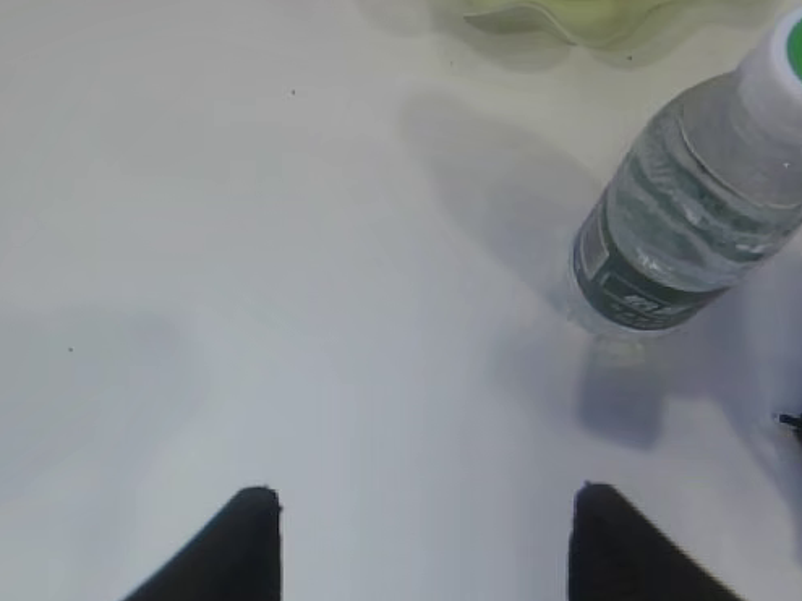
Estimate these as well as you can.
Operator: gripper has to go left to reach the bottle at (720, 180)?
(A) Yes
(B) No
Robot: B
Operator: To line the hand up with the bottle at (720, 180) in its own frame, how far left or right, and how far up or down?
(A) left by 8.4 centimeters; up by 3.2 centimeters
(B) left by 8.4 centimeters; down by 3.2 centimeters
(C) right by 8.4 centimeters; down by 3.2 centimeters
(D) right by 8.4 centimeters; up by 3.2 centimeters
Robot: D
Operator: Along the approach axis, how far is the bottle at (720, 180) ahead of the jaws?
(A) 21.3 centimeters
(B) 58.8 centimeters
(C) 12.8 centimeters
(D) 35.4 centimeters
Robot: C
